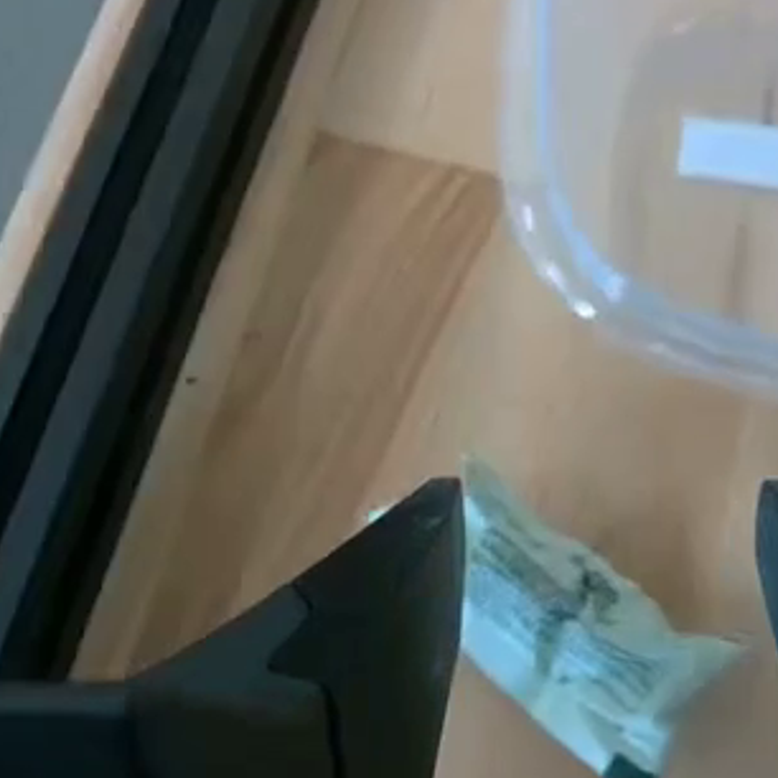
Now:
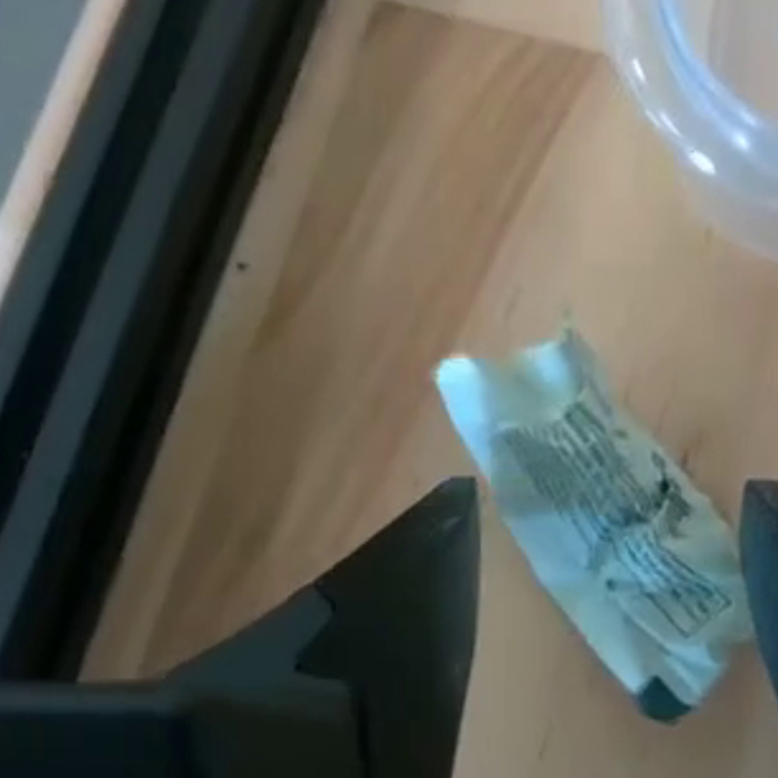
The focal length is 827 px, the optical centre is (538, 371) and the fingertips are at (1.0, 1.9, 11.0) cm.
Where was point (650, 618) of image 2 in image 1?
[600, 701]
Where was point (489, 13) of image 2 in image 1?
[417, 145]
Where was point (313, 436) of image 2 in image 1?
[260, 536]
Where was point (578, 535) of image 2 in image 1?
[518, 640]
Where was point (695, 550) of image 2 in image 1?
[627, 632]
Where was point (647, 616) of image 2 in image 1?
[597, 700]
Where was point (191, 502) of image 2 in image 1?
[147, 597]
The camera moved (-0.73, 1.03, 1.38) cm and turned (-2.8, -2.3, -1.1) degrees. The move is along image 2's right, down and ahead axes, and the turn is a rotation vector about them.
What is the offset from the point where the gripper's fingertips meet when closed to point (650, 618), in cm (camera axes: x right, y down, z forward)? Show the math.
Match in image 1: (600, 701)
Lens distortion: small
Without the rotation = (600, 701) rotated by (2.8, 2.3, 1.1) degrees = (626, 658)
Parallax in y = 658 − 618 = 40 px
Pixels from centre = 658 − 371 = 287 px
Depth = (focal length × move down − pixels from centre × move ahead) / parallax = (827 × 1.03 − 287 × 1.38) / 40 = (851.81 − 396.06) / 40 = 455.75 / 40 = 11.4 cm
Right of the camera = (x − centre x) × depth / focal length = (650 − 538) × 11.4 / 827 = 1.5 cm
Down from the camera = (y − centre y) × depth / focal length = (618 − 371) × 11.4 / 827 = 3.4 cm
Offset = (right, down, depth) − fingertips = (1.5, 3.4, 11.4) − (1.0, 1.9, 11.0) = (0.5, 1.5, 0.4) cm
Between the fingers? maybe
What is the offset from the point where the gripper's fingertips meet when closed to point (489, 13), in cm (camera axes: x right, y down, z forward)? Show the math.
Match in image 1: (417, 145)
Lens distortion: small
Without the rotation = (417, 145) rotated by (2.8, 2.3, 1.1) degrees = (454, 100)
Parallax in y = 100 − 13 = 87 px
Pixels from centre = 100 − 371 = -271 px
Depth = (focal length × move down − pixels from centre × move ahead) / parallax = (827 × 1.03 − (-271) × 1.38) / 87 = (851.81 − (-373.98)) / 87 = 1225.79 / 87 = 14.1 cm
Right of the camera = (x − centre x) × depth / focal length = (489 − 538) × 14.1 / 827 = -0.8 cm
Down from the camera = (y − centre y) × depth / focal length = (13 − 371) × 14.1 / 827 = -6.1 cm
Offset = (right, down, depth) − fingertips = (-0.8, -6.1, 14.1) − (1.0, 1.9, 11.0) = (-1.8, -8.0, 3.1) cm
Between the fingers? no
